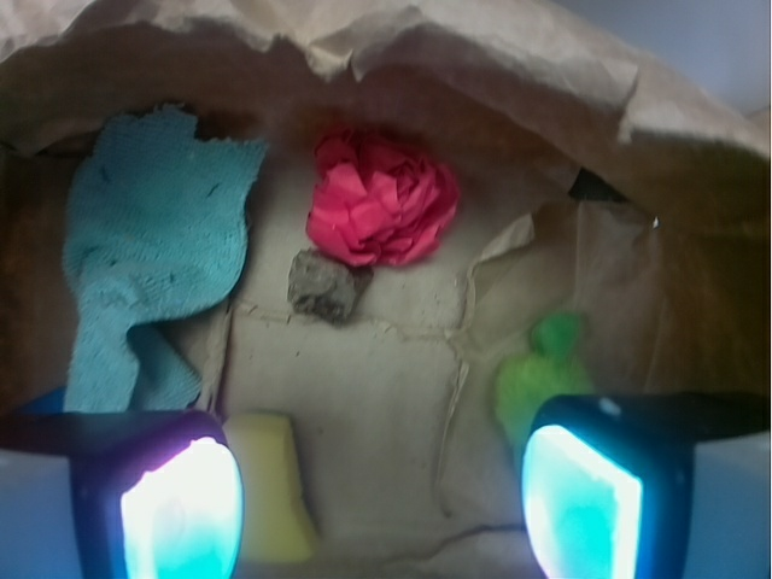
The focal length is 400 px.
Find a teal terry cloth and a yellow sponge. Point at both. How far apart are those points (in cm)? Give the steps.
Teal terry cloth: at (157, 228), depth: about 16.7 cm
Yellow sponge: at (280, 536), depth: about 15.9 cm
Gap across the image: about 13.8 cm
Depth gap = 16.7 - 15.9 = 0.8 cm
Straight-line distance = sqrt(gap across the image^2 + depth gap^2) = sqrt(13.8^2 + 0.8^2) = 13.8 cm
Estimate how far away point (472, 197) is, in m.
0.183
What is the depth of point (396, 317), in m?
0.187
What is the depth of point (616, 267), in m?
0.168
